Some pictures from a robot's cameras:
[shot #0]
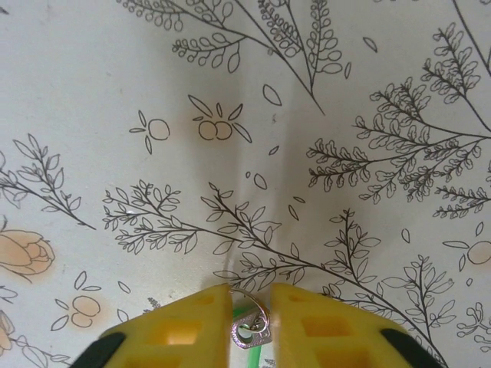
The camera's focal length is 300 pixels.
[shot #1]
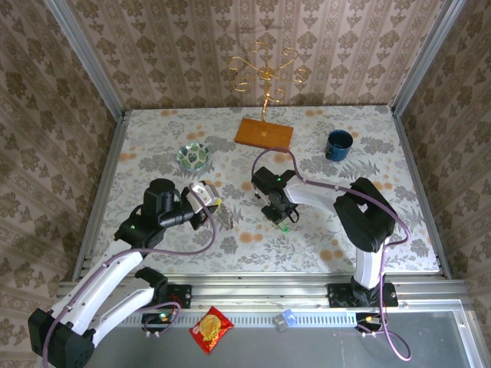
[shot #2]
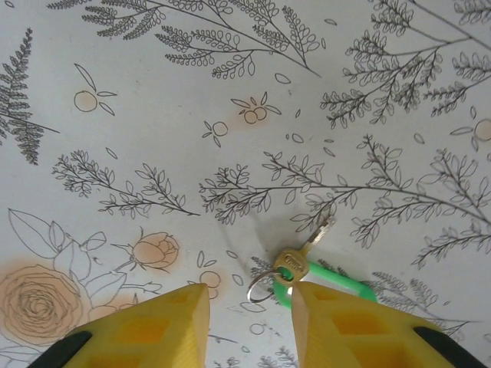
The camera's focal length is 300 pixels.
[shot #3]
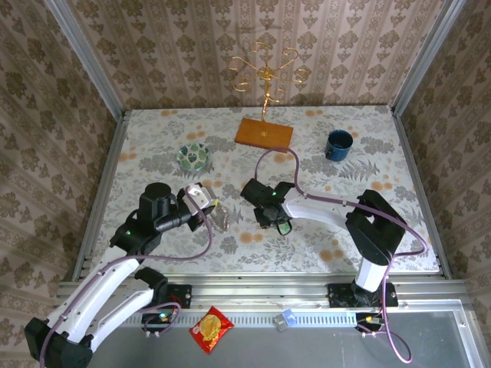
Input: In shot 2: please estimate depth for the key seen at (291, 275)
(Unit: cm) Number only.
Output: 12.5
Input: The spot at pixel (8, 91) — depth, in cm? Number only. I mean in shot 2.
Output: 11.1
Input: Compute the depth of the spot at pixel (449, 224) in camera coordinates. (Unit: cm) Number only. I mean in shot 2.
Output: 12.9
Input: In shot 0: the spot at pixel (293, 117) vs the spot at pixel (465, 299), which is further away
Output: spot at pixel (465, 299)
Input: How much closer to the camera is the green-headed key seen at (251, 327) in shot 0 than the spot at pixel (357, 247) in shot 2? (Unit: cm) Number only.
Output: 2.8
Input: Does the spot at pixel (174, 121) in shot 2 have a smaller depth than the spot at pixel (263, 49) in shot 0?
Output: No.
